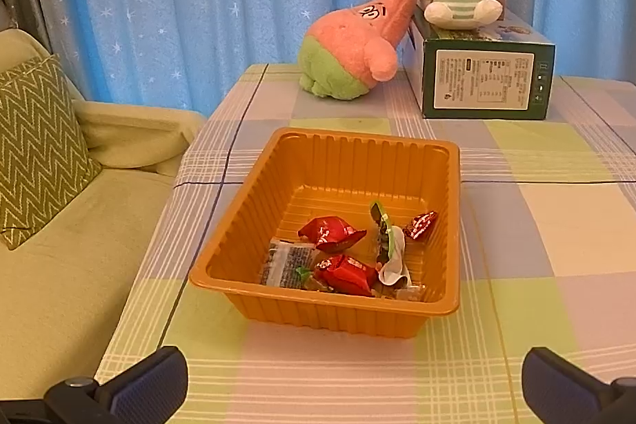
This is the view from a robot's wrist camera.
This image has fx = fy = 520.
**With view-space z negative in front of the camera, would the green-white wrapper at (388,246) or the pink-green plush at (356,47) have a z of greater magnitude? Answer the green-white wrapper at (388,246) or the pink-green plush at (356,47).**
the pink-green plush

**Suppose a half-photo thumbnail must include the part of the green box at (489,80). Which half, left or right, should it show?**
right

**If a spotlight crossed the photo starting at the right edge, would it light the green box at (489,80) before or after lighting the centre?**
before

